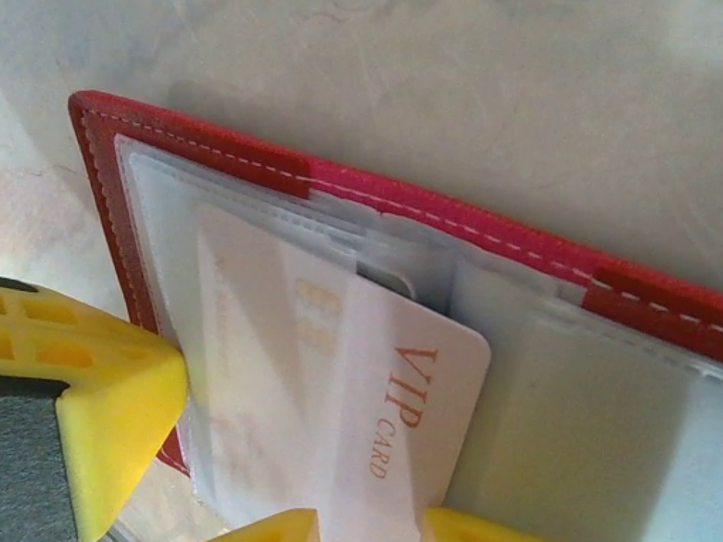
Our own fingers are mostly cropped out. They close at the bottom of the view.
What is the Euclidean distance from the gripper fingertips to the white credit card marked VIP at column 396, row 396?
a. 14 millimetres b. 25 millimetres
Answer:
b
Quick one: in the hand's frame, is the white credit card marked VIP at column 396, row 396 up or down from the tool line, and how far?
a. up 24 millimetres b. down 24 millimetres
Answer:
a
